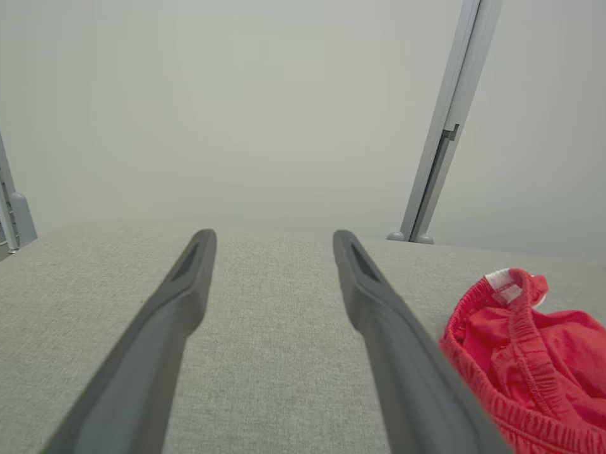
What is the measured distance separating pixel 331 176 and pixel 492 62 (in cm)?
37.7

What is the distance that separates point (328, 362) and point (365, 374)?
2.8cm

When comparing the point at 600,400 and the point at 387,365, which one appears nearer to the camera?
the point at 387,365

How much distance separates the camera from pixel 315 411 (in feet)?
0.69

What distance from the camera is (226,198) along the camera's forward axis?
734 mm

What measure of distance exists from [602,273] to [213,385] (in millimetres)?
518

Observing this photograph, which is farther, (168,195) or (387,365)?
(168,195)

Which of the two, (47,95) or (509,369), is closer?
(509,369)

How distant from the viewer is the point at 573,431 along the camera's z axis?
174mm

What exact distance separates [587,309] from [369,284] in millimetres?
399

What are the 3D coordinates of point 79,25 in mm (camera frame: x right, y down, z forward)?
(-444, -402, 562)

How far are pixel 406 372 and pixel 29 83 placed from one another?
2.926 feet

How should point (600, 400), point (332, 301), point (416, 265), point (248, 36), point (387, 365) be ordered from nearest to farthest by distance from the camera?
1. point (387, 365)
2. point (600, 400)
3. point (332, 301)
4. point (416, 265)
5. point (248, 36)

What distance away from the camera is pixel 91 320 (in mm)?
258

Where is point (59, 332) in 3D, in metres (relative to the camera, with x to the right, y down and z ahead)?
(-0.203, 0.088, 0.243)

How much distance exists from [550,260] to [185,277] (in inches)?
21.20

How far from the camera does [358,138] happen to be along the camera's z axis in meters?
0.67

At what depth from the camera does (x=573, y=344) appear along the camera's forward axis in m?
0.22

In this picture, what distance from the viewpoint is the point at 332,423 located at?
0.674 ft

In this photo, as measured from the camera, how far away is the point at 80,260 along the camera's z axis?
1.112ft

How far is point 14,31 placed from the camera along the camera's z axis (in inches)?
22.14

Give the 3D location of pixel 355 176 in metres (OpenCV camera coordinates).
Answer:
(0.116, -0.113, 0.707)

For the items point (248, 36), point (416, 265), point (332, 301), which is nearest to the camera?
point (332, 301)
